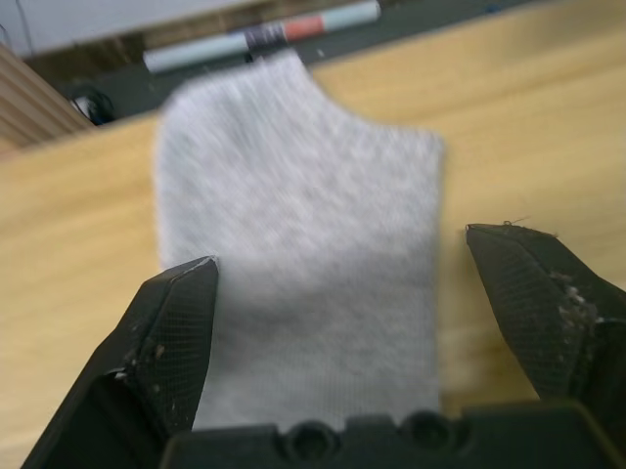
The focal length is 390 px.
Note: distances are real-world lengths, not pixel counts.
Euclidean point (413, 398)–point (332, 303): 3.0 centimeters.
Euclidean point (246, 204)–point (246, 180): 0.7 centimeters.
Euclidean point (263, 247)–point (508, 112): 8.7 centimeters.
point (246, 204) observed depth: 11.0 centimeters.
